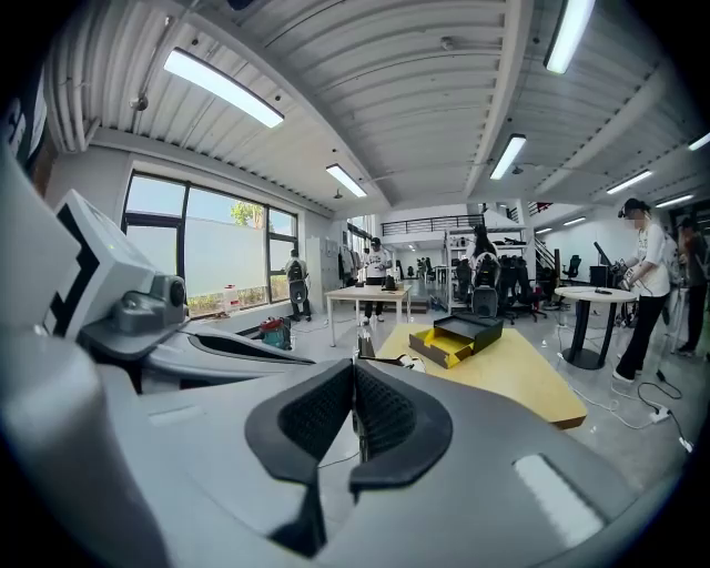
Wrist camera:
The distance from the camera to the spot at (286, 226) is 1076.8 centimetres.
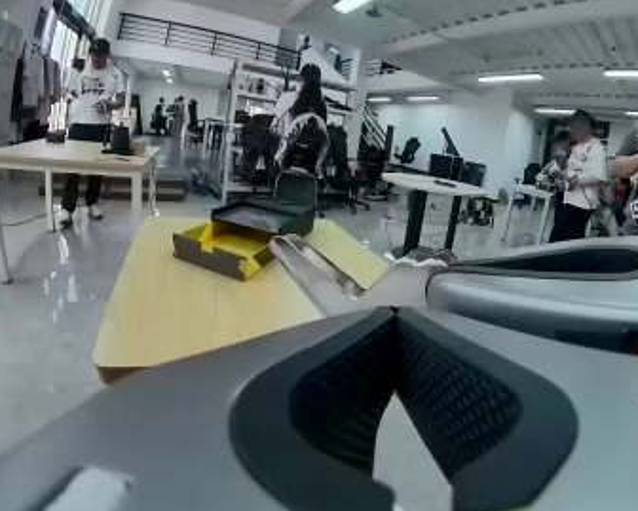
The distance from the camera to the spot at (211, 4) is 821.2 centimetres.
